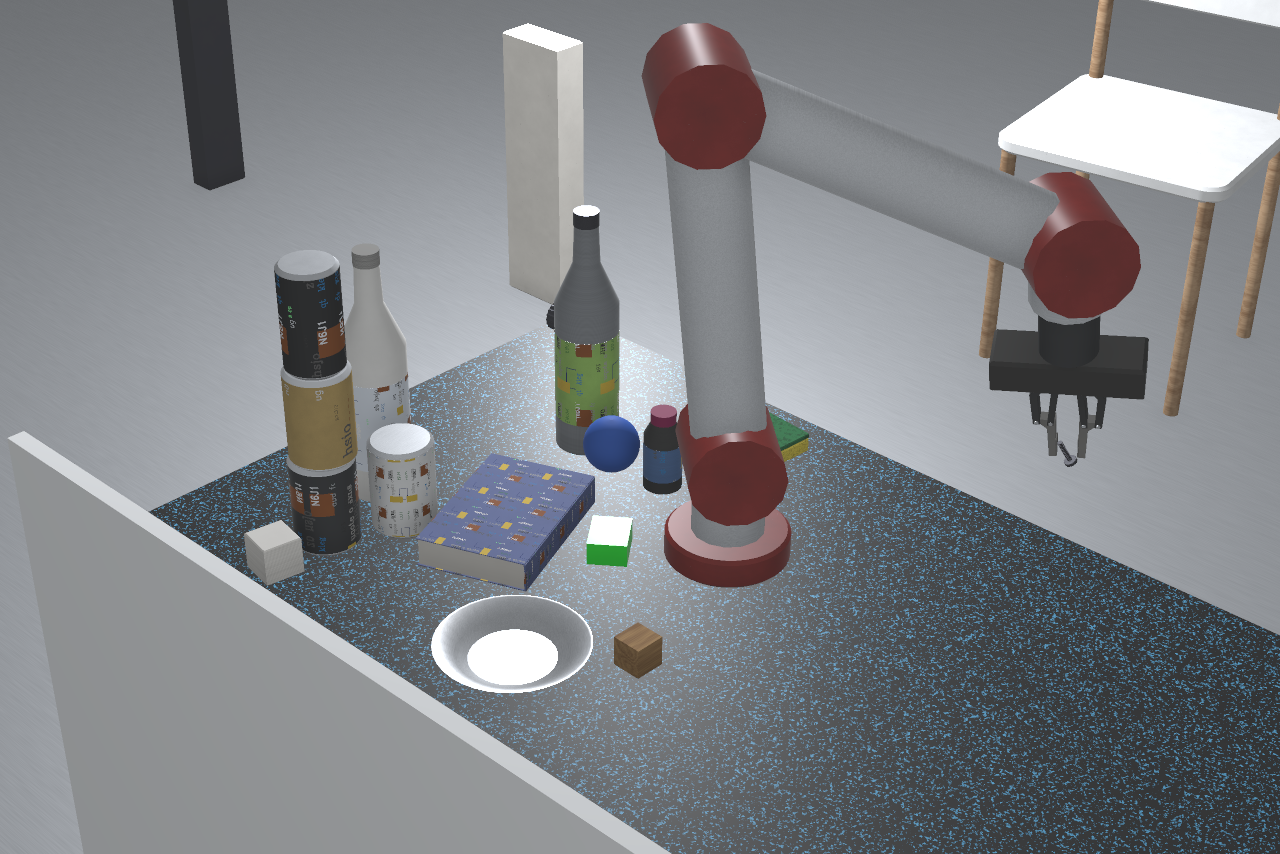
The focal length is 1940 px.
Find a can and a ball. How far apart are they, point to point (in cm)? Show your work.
Can: pixel (402, 479), depth ≈ 211.1 cm
Ball: pixel (611, 444), depth ≈ 223.5 cm
Gap across the image ≈ 22.8 cm
Depth gap = 223.5 − 211.1 = 12.4 cm
Distance = √(gap across the image² + depth gap²) = √(22.8² + 12.4²) = 26.0 cm
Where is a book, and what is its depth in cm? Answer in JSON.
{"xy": [506, 521], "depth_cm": 212.4}
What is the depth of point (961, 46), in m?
5.315
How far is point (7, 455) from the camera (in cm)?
344.9
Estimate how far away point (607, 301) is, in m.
2.222
